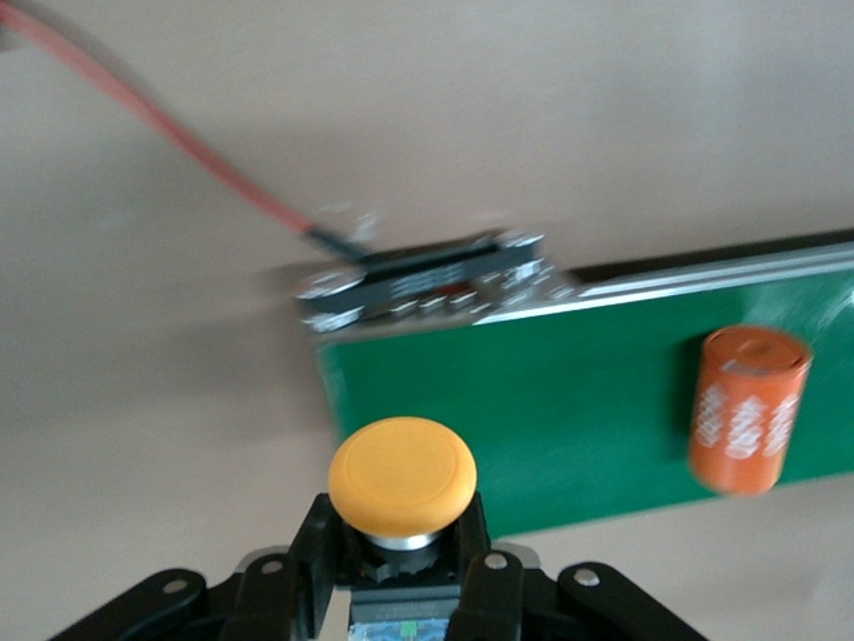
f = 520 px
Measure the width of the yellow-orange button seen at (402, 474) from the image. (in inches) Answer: 1.5
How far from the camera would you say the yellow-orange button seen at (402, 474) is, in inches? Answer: 5.2
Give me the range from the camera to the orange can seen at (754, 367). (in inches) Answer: 10.0
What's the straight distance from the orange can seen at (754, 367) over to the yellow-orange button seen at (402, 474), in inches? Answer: 8.2
